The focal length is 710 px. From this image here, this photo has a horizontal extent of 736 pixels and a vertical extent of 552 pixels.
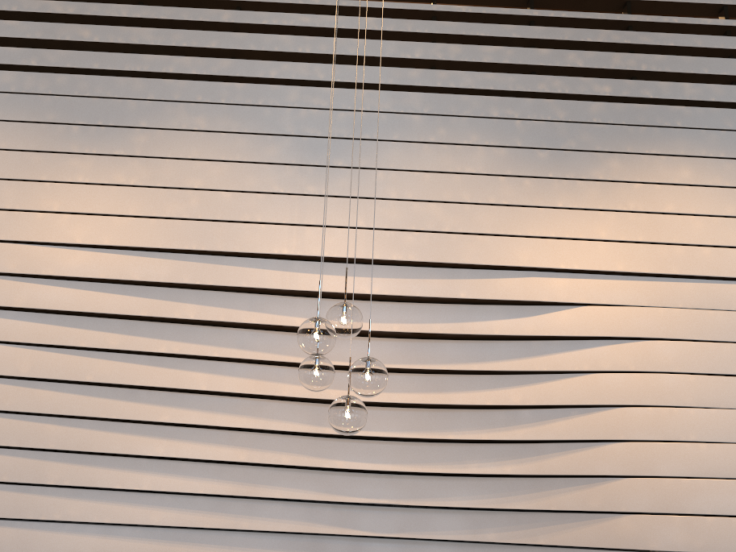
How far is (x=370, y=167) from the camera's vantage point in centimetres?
403

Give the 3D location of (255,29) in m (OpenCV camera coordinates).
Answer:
(-0.67, -1.46, 4.38)

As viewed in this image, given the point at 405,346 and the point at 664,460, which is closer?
the point at 664,460

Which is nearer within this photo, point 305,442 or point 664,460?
point 664,460

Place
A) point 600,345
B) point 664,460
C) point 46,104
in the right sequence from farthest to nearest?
point 46,104, point 600,345, point 664,460

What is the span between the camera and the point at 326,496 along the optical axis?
393 centimetres

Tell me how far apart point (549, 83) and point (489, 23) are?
0.52 meters

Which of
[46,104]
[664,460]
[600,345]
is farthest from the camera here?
[46,104]

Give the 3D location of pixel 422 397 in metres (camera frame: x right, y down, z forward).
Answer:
(0.30, 0.67, 3.89)

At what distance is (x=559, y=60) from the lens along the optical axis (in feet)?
14.2

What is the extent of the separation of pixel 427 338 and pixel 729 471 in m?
1.64

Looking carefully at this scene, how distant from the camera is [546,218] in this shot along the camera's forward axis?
13.0 ft

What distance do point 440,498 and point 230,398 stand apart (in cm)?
131

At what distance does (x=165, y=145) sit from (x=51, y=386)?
1457 mm

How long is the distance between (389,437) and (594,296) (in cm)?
134

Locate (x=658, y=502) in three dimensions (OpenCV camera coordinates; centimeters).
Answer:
(144, 112, 347)

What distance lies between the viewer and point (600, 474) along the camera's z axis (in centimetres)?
361

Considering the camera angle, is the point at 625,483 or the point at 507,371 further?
the point at 507,371

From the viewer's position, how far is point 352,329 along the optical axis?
10.1 feet

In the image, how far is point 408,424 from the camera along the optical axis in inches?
155

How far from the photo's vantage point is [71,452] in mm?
3761

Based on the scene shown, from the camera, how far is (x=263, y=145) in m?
4.05

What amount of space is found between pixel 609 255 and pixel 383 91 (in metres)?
1.57
